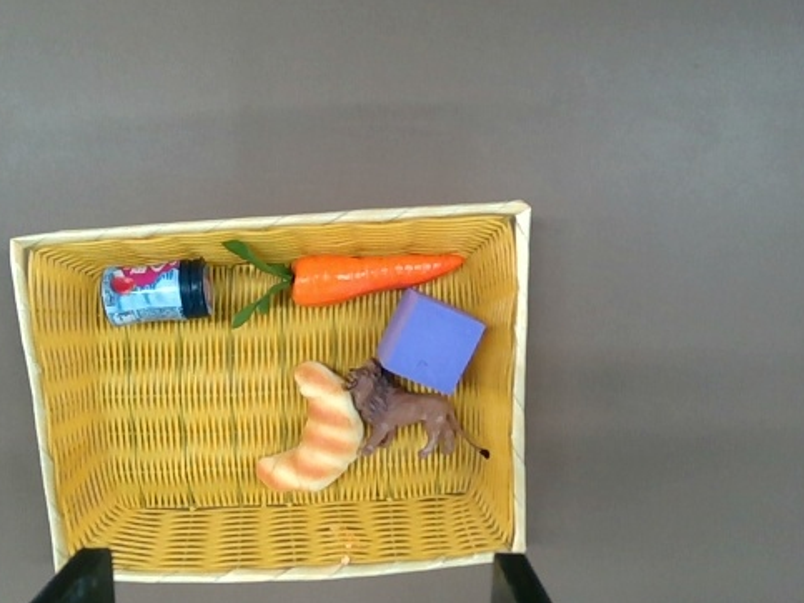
Q: How far must the fingertips go to be at the yellow basket at pixel [157, 417]?
A: 0.430 m
Q: What would it take, sideways and vertically, for the arm to point at the small can at pixel [165, 292]?
A: 0.129 m to the left, 0.052 m up
Q: left shift needed to align gripper with the purple block at pixel [431, 338]?
A: no
Q: Going 0.5 m along the direction the fingers point: short of the purple block at pixel [431, 338] still?
A: no
Q: Range to the small can at pixel [165, 292]?
A: 0.494 m
